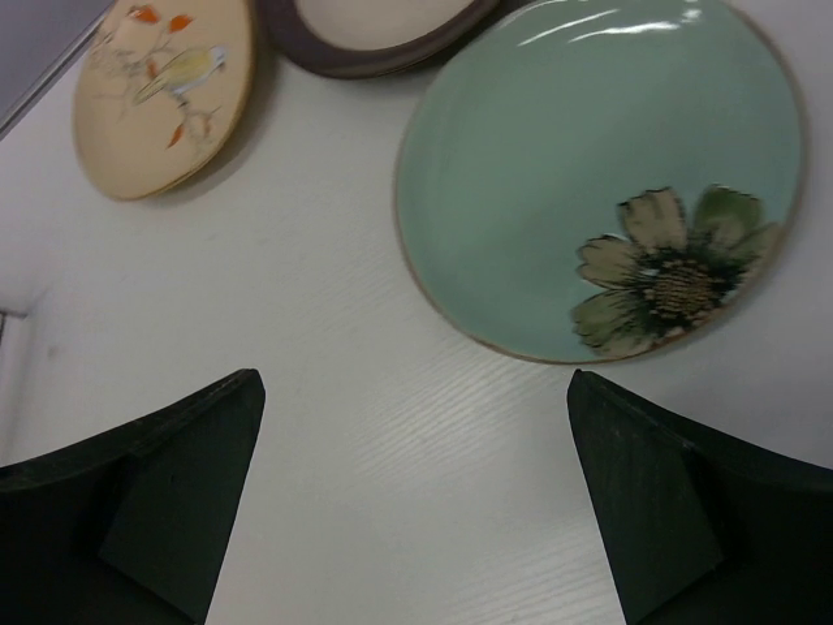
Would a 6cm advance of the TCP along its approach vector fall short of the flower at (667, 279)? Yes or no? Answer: Yes
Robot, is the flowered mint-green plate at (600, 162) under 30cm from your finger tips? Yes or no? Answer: Yes
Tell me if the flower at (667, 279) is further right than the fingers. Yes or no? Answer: Yes
